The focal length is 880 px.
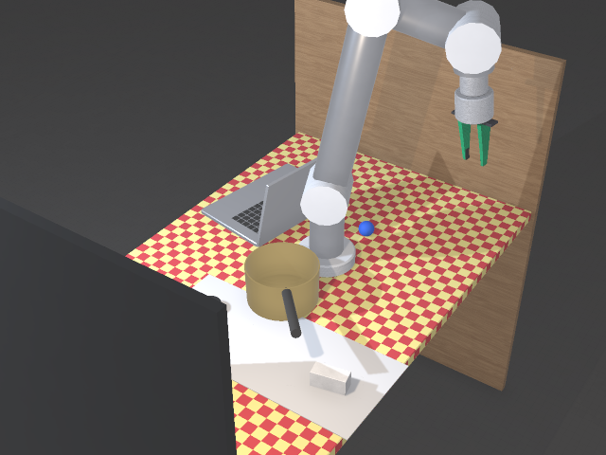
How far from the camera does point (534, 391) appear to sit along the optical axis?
2.68m

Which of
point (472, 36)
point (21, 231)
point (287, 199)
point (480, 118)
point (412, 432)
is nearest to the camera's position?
point (21, 231)

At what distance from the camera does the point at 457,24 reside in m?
1.69

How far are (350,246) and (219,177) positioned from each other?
164.3 cm

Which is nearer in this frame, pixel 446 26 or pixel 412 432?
pixel 446 26

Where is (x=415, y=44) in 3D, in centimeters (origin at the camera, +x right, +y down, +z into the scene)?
(28.9, -47.3, 225.8)

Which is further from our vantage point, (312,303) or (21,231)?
(312,303)

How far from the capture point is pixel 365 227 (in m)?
2.19

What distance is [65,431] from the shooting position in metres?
1.58

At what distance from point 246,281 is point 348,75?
509mm

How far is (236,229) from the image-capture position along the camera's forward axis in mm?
2218

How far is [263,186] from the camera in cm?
238.2

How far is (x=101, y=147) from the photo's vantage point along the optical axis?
387.9 centimetres

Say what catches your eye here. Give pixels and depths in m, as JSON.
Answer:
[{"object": "laptop", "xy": [276, 208], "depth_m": 2.118}, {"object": "pot", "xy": [282, 274], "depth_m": 2.082}]

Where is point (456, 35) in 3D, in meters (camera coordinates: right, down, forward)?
(0.297, -0.370, 1.690)

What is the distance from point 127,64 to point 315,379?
10.366ft

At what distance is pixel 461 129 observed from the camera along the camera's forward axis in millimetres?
1874

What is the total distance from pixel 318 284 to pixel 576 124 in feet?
8.12
